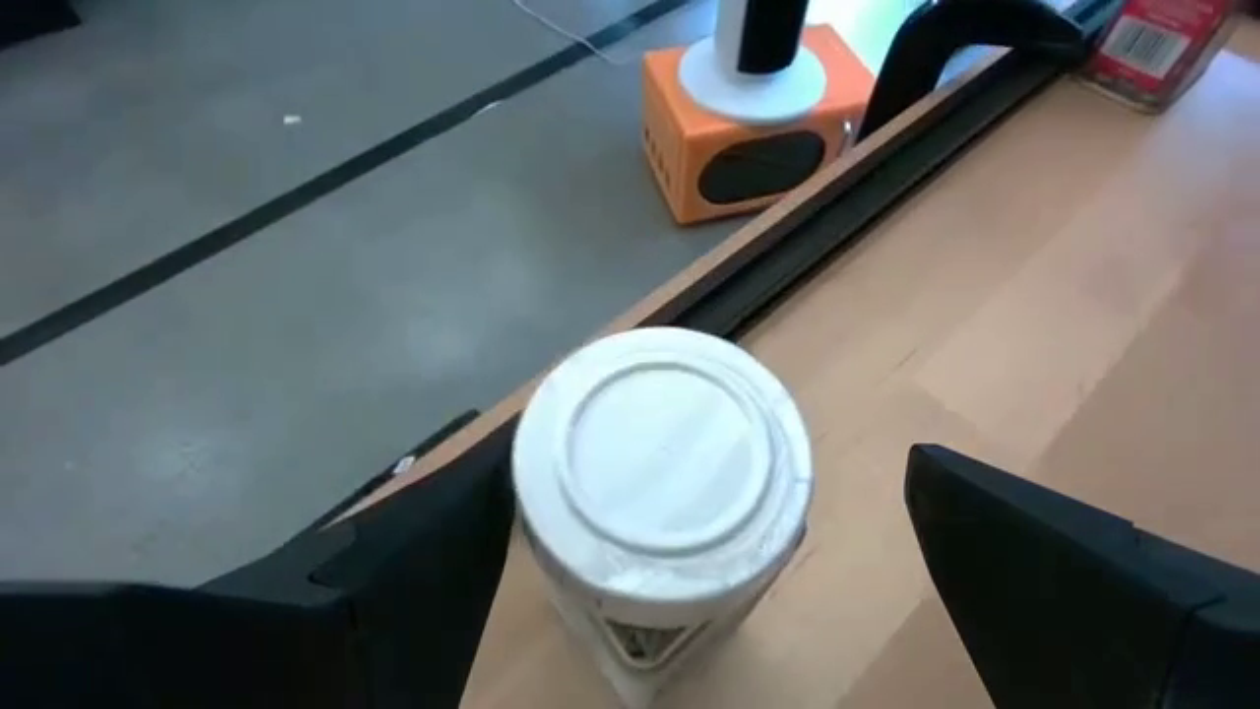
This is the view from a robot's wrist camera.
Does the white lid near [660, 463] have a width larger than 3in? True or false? false
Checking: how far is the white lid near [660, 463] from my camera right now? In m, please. about 0.092m
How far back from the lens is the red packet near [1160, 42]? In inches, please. about 11.3in
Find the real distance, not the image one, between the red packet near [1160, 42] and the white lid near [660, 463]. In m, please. about 0.346m
